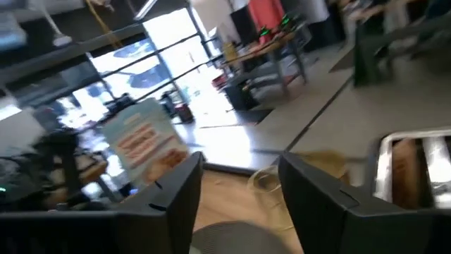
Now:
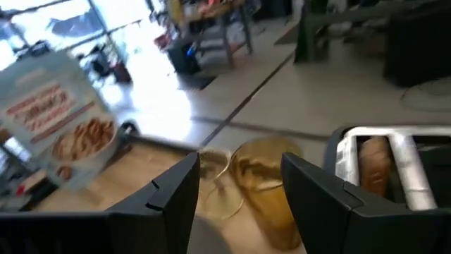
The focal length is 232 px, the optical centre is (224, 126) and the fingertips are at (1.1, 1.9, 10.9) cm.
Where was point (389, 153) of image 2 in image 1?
[421, 153]
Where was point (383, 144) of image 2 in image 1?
[414, 146]
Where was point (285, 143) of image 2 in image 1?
[334, 162]
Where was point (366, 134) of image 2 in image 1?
[401, 138]
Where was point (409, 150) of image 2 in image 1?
[441, 150]
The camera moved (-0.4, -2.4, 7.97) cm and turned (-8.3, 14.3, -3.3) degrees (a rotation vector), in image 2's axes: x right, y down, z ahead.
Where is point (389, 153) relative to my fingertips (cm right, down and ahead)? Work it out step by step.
In image 1: (421, 153)
Lens distortion: small
Corrected for the turn = (421, 153) rotated by (8.3, -14.3, 3.3) degrees = (336, 126)
Shift in x = 336 − 389 = -53 px
Pixels from centre = 336 − 224 = 112 px
Depth = (focal length × move right − pixels from centre × move ahead) ÷ shift = (232 × (-0.4) − 112 × 7.97) ÷ (-53) = (-92.8 − 892.64) ÷ (-53) = -985.44 ÷ (-53) = 18.6 cm
Right of the camera ≈ 13.4 cm
Down from the camera ≈ 2.1 cm
From the fingertips = (right, down, depth) − fingertips = (13.4, 2.1, 18.6) − (1.1, 1.9, 10.9) = (12.3, 0.2, 7.7) cm
Between the fingers? no
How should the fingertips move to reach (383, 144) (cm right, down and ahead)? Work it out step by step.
In image 1: (414, 146)
Lens distortion: small
Corrected for the turn = (414, 146) rotated by (8.3, -14.3, 3.3) degrees = (331, 119)
Shift in x = 331 − 383 = -52 px
Pixels from centre = 331 − 224 = 107 px
Depth = (focal length × move right − pixels from centre × move ahead) ÷ shift = (232 × (-0.4) − 107 × 7.97) ÷ (-52) = (-92.8 − 852.79) ÷ (-52) = -945.59 ÷ (-52) = 18.2 cm
Right of the camera ≈ 12.7 cm
Down from the camera ≈ 1.4 cm
From the fingertips = (right, down, depth) − fingertips = (12.7, 1.4, 18.2) − (1.1, 1.9, 10.9) = (11.6, -0.5, 7.3) cm
Between the fingers? no
